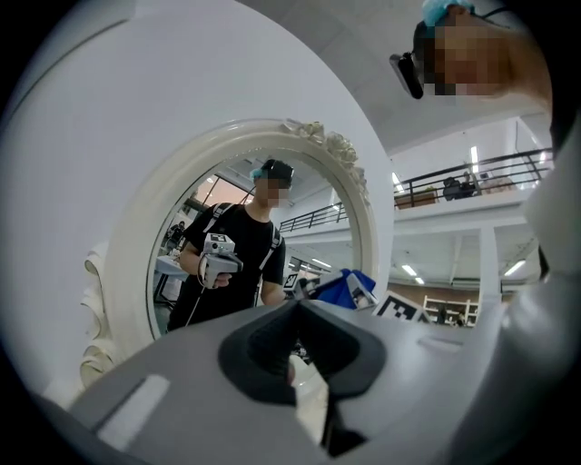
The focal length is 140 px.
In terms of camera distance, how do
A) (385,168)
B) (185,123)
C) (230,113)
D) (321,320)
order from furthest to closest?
(385,168) → (230,113) → (185,123) → (321,320)

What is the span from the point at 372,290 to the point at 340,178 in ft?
0.936

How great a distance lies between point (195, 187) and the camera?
18.1cm

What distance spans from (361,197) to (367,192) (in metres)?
0.028

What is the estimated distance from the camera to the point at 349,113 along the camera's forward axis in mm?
487

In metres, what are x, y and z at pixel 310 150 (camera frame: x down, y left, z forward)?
(-0.183, -0.034, 0.275)

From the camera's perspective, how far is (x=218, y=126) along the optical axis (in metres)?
0.161

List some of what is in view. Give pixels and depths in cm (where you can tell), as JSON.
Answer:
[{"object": "mirror", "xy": [255, 263]}, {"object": "cloth", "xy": [338, 296], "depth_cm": 30.0}]

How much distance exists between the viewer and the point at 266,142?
21.6cm

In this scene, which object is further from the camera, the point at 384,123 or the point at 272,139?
the point at 384,123

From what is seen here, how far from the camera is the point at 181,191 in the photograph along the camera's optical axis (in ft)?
0.500

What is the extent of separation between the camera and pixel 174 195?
0.145 m

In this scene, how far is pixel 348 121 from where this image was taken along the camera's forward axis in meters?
0.456

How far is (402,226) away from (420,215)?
0.385 meters

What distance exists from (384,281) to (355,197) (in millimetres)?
390

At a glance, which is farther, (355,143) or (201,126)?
(355,143)

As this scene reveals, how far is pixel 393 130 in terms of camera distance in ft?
8.650

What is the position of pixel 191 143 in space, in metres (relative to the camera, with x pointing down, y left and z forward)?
(-0.123, 0.141, 0.140)
